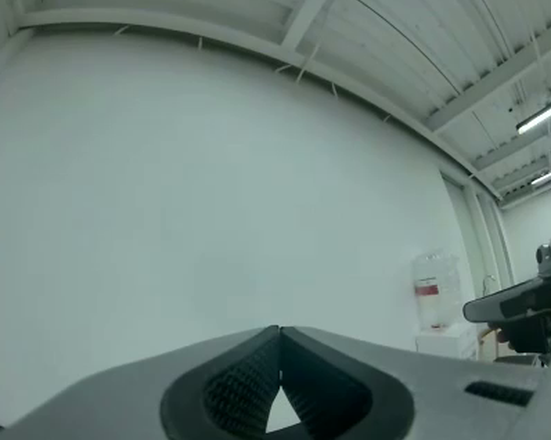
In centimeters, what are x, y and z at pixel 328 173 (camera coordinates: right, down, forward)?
(30.1, -26.4, 115.1)

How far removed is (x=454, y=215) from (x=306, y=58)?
84.65 inches

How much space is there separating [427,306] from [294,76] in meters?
1.810

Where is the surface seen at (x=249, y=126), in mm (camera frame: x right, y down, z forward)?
(-133, -487, 1033)

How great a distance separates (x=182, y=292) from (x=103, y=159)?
0.600 meters

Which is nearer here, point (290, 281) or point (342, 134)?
point (290, 281)

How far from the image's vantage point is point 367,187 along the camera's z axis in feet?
4.168

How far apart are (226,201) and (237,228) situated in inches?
4.87

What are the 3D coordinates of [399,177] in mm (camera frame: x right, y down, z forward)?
(995, -345, 1526)

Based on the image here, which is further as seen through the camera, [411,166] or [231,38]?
[411,166]

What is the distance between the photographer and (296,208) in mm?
967

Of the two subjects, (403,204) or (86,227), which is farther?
(403,204)

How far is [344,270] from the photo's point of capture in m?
0.953

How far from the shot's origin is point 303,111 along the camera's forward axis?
50.47 inches

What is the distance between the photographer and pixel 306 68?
127.8cm

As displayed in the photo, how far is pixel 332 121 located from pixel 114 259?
1.492 meters

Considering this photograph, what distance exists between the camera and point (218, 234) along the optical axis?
0.766 m

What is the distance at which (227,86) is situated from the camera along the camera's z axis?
108.1 cm

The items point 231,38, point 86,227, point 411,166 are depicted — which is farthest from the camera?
point 411,166

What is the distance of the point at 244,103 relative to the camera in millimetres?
1083

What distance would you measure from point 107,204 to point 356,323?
114.4 cm

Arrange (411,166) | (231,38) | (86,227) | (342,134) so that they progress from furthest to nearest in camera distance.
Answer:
1. (411,166)
2. (342,134)
3. (231,38)
4. (86,227)

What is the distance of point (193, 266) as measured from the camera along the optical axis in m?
0.686
